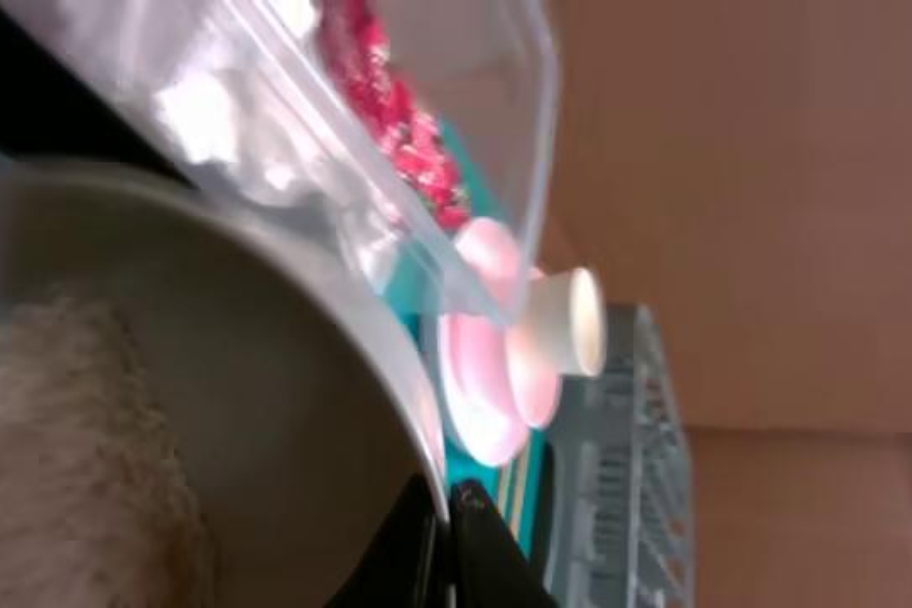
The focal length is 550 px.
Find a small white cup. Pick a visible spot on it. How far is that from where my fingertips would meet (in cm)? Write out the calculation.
Where the fingertips would meet: at (441, 500), depth: about 9.5 cm
Small white cup: at (563, 323), depth: about 35.1 cm
Ahead = object depth - fingertip depth = 35.1 - 9.5 = 25.6 cm
Right of the fingertips: about 7.5 cm
Down from the fingertips: about -2.3 cm
Distance = sqrt(ahead^2 + right^2 + down^2) = sqrt(25.6^2 + 7.5^2 + (-2.3)^2) = 26.8 cm
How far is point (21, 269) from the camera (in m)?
0.099
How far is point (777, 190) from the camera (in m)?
0.584
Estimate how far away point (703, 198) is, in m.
0.616
